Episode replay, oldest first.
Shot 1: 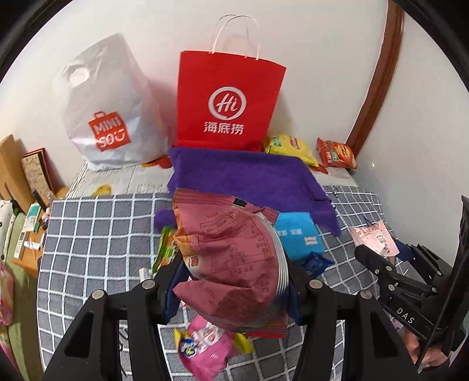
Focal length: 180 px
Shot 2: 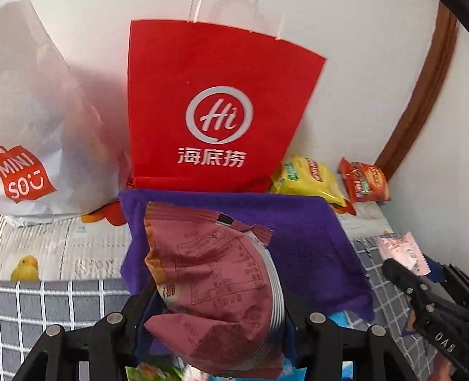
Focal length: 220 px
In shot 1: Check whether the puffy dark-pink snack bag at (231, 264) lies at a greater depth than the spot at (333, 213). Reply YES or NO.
NO
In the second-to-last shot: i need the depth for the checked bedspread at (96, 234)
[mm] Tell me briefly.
Depth: 262 millimeters.
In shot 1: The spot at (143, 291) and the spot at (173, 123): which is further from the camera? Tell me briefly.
The spot at (173, 123) is further away.
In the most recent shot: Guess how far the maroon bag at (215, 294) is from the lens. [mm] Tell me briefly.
About 81 millimeters.
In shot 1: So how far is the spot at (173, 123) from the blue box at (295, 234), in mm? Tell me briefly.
Looks like 424 millimeters.
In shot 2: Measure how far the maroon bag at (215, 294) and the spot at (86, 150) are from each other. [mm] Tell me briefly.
It comes to 245 millimeters.
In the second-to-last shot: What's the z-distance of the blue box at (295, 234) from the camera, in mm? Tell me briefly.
272 millimeters from the camera.
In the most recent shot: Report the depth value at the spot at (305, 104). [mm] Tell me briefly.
Roughly 272 millimeters.
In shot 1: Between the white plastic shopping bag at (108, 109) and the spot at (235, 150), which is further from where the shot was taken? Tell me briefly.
The spot at (235, 150), by depth.
